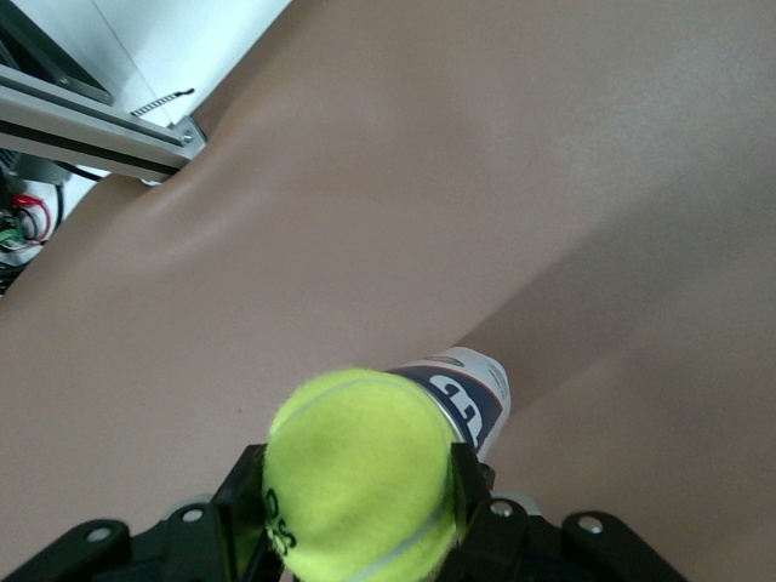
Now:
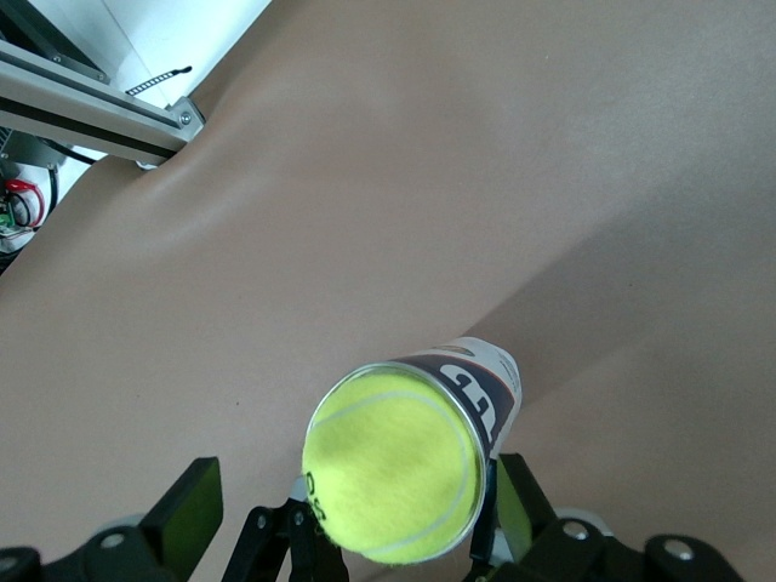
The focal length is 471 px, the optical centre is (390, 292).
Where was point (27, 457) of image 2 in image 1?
[34, 465]
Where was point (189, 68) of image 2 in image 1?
[192, 90]
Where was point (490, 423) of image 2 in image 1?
[476, 429]
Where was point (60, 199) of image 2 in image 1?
[66, 214]
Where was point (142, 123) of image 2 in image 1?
[146, 142]
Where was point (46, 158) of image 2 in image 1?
[53, 175]
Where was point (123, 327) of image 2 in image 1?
[128, 338]
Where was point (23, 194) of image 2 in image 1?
[30, 209]
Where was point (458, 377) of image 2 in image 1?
[447, 387]
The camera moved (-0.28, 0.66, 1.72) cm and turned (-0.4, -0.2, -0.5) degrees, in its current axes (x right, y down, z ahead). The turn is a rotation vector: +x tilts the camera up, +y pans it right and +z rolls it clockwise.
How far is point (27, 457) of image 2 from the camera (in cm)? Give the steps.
Same point in image 1: (34, 465)
Lens distortion: small
Corrected for the turn = (34, 465) rotated by (0.4, 0.2, 0.5) degrees = (36, 458)
Parallax in x = 36 - 27 = 9 px, too small to triangulate
Estimated depth: about 52.8 cm
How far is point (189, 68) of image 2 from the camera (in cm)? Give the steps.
Same point in image 1: (192, 90)
Lens distortion: small
Corrected for the turn = (192, 90) rotated by (0.4, 0.2, 0.5) degrees = (195, 85)
Parallax in y = 85 - 68 = 17 px
Pixels from centre = 85 - 292 = -207 px
Depth = (focal length * move down - pixels from centre * move ahead) / parallax = (471 * 0.66 - (-207) * 1.72) / 17 = (310.86 - (-356.04)) / 17 = 666.9 / 17 = 39.2 cm
